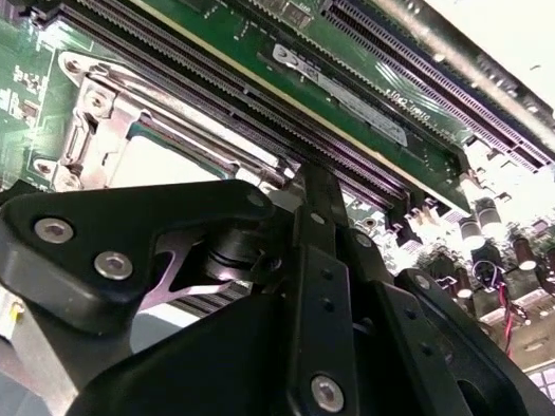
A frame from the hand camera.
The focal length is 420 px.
(1) Is the spot at pixel (108, 74) more remote from the camera than the spot at pixel (182, 238)?
Solution: Yep.
(2) If I'm looking through this camera, how far away is the spot at pixel (369, 396), in meters? Tell me briefly.
Solution: The spot at pixel (369, 396) sits 0.08 m from the camera.
(3) From this vantage point, how far off is the spot at pixel (53, 304), in meters? Answer in a sentence.
Solution: Measured from the camera, the spot at pixel (53, 304) is 0.07 m away.
(4) delta depth the spot at pixel (213, 170) vs the spot at pixel (243, 244), in meters? Answer in a sentence.
Solution: How much farther the spot at pixel (213, 170) is than the spot at pixel (243, 244) from the camera: 0.05 m.
